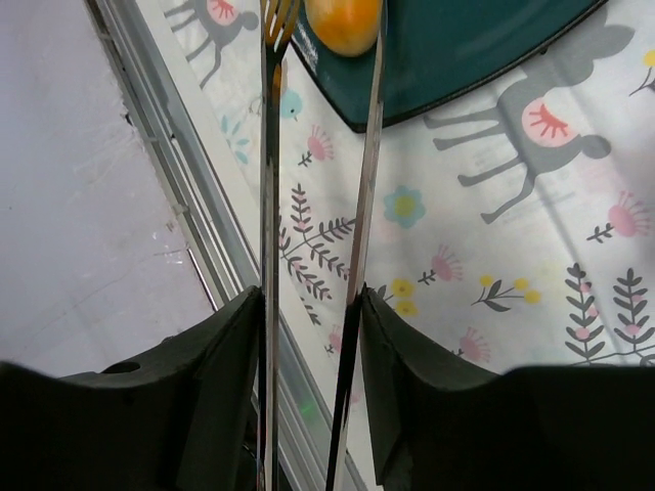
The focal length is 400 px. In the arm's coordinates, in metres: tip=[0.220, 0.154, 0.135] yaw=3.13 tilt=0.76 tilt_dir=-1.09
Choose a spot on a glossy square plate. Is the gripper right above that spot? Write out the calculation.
Glossy square plate: at (451, 46)
Going straight down, the gripper lands at: (398, 237)
Error right in the picture ≈ 0.030 m
Error up in the picture ≈ 0.107 m
Picture right, in the arm's axes = (cos(yaw), sin(yaw)) = (cos(3.13), sin(3.13)) = (-1.000, 0.012)
Picture up, in the arm's axes = (-sin(yaw), cos(yaw)) = (-0.012, -1.000)
Move = error right × picture right + error up × picture up = 0.030 × (-1.000, 0.012) + 0.107 × (-0.012, -1.000) = (-0.031, -0.107) m
Target = tip + move = (0.220, 0.154) + (-0.031, -0.107) = (0.189, 0.047) m
Length of the move = √((-0.031)² + (-0.107)²) = 0.111 m
Lined up (within 0.02 m)? 0.111 ≥ 0.02, so no
